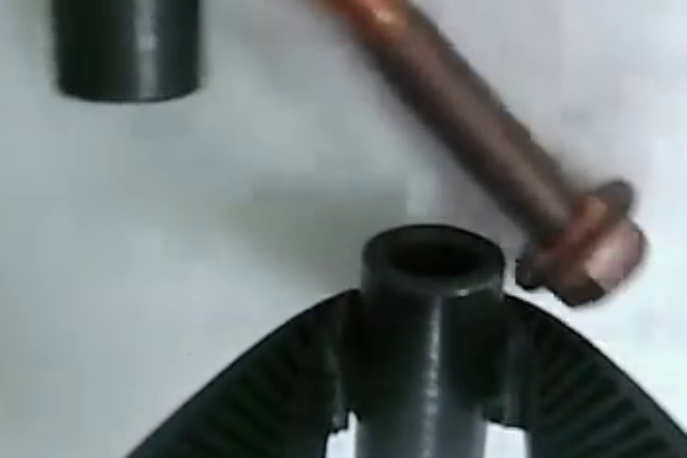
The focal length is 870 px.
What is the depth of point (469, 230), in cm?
13.0
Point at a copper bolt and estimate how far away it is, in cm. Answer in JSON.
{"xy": [402, 57], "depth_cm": 11.2}
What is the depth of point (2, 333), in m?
0.129
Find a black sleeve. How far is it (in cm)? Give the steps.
Pixel: (433, 385)
Edge pixels: (340, 374), (504, 361)
Size in pixels = √((504 − 340)² + (374 − 361)²) = 165 px
True size ≈ 2.3 cm
Distance from the camera = focal length × true size / size in pixels = 870 × 2.3 / 165 = 12.1 cm
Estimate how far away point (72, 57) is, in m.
0.105
